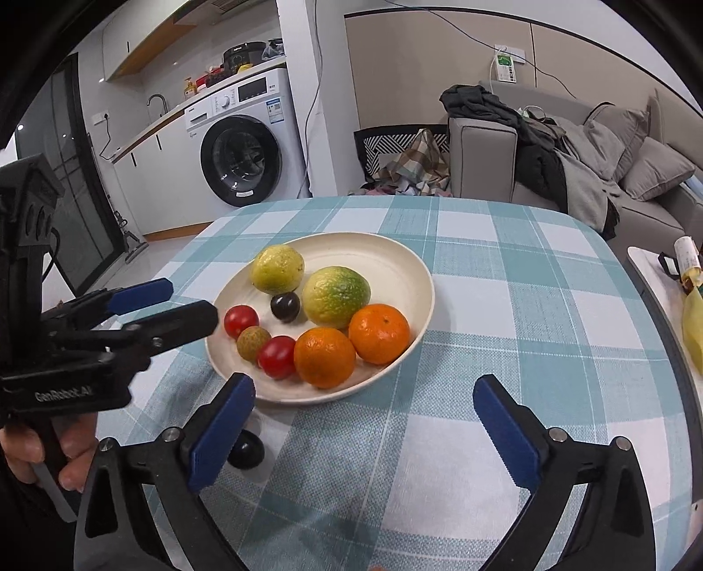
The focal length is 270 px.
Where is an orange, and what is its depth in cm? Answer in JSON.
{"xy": [379, 332], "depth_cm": 16.8}
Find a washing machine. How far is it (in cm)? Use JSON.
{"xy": [242, 131], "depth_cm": 93.2}
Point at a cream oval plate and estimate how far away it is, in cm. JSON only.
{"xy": [399, 278], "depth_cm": 24.5}
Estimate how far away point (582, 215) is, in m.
0.63
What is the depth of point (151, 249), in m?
1.64
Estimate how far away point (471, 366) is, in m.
0.18
